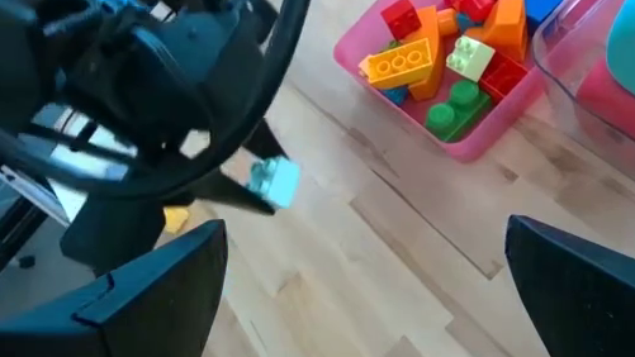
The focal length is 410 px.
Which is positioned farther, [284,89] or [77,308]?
[284,89]

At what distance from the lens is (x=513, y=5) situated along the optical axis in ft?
1.149

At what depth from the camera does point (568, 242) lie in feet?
0.290

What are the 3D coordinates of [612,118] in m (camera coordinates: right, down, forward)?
(0.215, -0.044, 0.286)

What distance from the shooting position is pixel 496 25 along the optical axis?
353mm

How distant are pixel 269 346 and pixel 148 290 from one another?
39.6cm

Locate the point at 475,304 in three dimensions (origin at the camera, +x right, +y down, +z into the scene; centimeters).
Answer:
(13.7, 10.8, 34.9)

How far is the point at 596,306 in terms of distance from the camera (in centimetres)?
7.8

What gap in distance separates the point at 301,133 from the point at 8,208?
0.608 metres

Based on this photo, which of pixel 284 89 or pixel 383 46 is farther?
pixel 284 89

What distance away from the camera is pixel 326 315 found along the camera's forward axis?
414mm

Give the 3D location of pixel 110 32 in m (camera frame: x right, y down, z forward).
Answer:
(-0.098, -0.070, 0.199)

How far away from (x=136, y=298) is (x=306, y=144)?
436 millimetres

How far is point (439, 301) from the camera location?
0.364 m

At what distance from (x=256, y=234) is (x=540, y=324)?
16.29 inches

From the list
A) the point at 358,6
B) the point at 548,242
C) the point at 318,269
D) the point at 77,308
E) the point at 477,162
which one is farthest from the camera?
the point at 358,6

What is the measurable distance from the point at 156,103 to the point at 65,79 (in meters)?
0.040

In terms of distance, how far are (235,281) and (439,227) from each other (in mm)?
243

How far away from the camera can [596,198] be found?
1.079 feet

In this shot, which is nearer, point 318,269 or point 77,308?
point 77,308

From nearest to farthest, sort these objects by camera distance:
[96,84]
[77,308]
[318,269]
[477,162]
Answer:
1. [77,308]
2. [96,84]
3. [477,162]
4. [318,269]

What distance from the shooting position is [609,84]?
27.5 cm

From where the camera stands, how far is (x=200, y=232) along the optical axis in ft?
0.322
